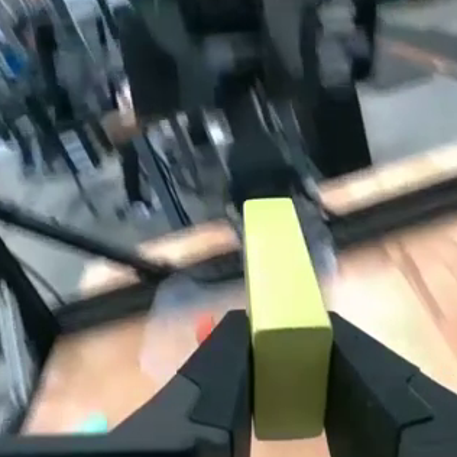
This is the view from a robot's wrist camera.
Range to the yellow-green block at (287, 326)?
Approximately 8.4 centimeters

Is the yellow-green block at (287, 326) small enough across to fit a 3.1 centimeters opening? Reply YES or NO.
YES

